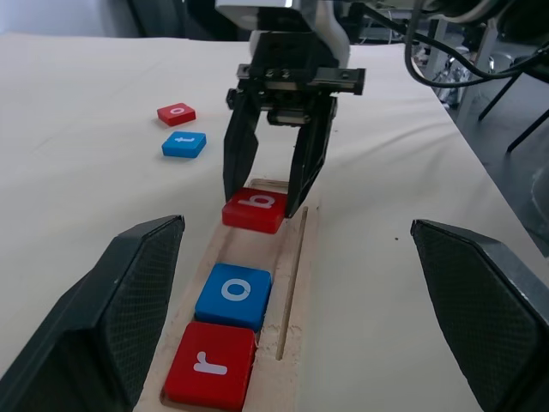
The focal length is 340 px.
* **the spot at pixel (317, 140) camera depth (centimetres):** 19.1
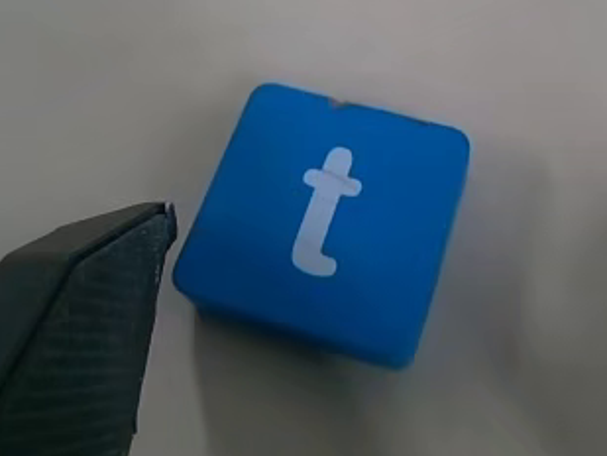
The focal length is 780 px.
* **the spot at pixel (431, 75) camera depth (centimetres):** 12.2
